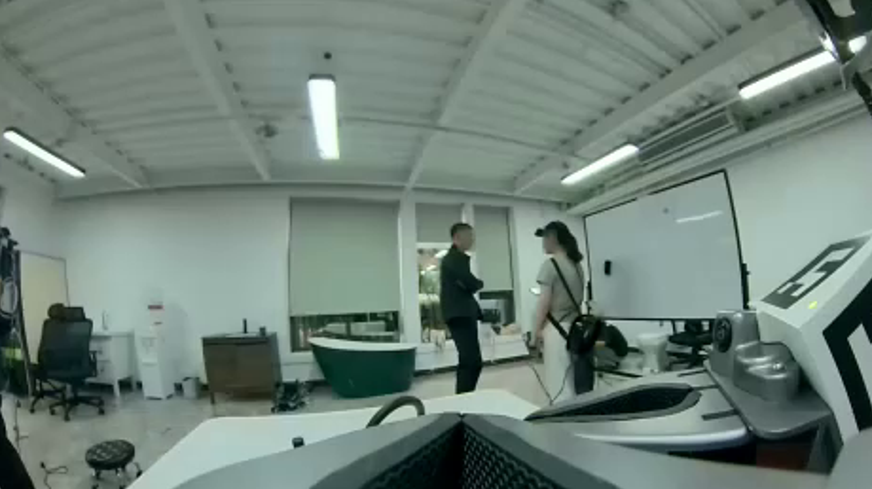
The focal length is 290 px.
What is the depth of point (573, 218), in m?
5.070
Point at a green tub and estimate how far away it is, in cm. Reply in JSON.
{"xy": [361, 359], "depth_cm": 293.8}
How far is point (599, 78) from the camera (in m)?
2.073
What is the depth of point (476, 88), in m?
2.254
